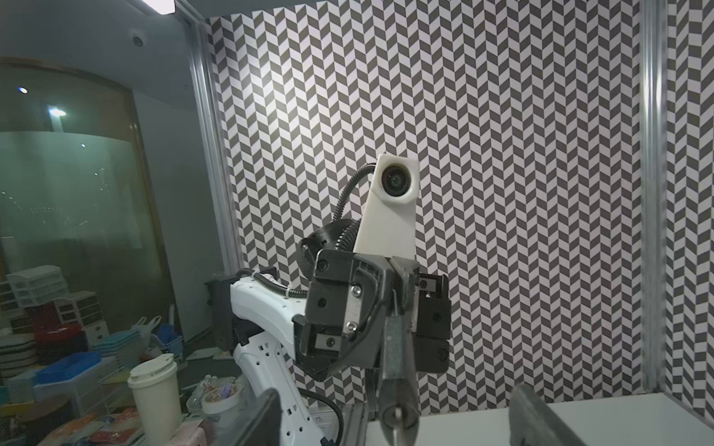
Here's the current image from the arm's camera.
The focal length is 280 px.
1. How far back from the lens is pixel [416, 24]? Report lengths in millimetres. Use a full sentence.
Pixel [416, 24] sits 647 mm from the camera.
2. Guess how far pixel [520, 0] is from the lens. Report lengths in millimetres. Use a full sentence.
The depth at pixel [520, 0] is 607 mm.
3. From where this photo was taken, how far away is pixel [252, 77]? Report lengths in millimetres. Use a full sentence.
The camera's distance to pixel [252, 77] comes out to 719 mm.
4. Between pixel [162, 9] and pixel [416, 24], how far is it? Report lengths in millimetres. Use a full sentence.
Between pixel [416, 24] and pixel [162, 9], the distance is 506 mm.
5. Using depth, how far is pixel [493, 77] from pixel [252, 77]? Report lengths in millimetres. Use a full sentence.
Pixel [252, 77] lies at a distance from pixel [493, 77] of about 560 mm.
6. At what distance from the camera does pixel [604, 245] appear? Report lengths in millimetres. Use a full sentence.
From the lens, pixel [604, 245] is about 609 mm away.
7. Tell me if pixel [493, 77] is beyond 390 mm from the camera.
Yes
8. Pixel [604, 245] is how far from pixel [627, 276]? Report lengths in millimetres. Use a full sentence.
The real-world distance between pixel [627, 276] and pixel [604, 245] is approximately 95 mm.
